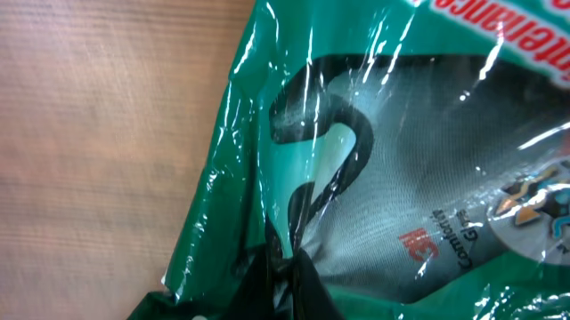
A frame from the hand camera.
- Report the depth value at the package at x=401, y=169.
- 3.9 inches.
- What distance separates pixel x=367, y=235 from the camera?
- 4.0 inches.
- Estimate the distance between the camera and pixel x=164, y=122.
- 3.7 inches.
